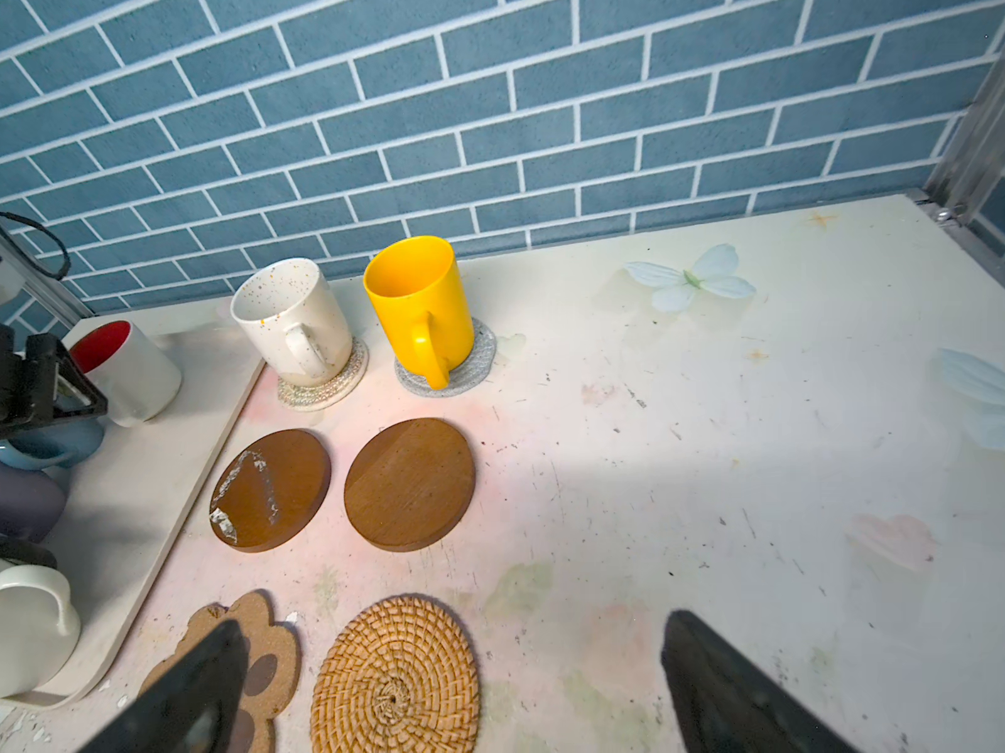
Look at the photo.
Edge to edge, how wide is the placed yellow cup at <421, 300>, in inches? 3.0 inches.
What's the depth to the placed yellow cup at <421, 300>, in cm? 33.9 centimeters.
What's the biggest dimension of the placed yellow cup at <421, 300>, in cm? 13.5 centimeters.
